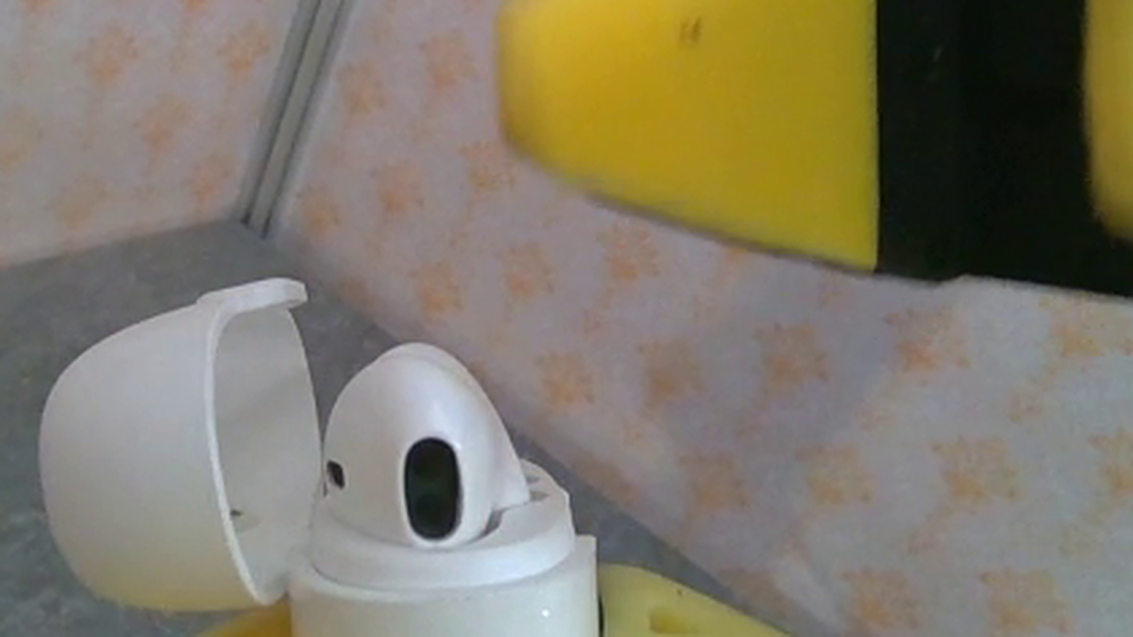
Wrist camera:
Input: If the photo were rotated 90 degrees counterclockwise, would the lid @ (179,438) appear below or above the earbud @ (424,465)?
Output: Below
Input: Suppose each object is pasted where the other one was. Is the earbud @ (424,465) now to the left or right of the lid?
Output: Left
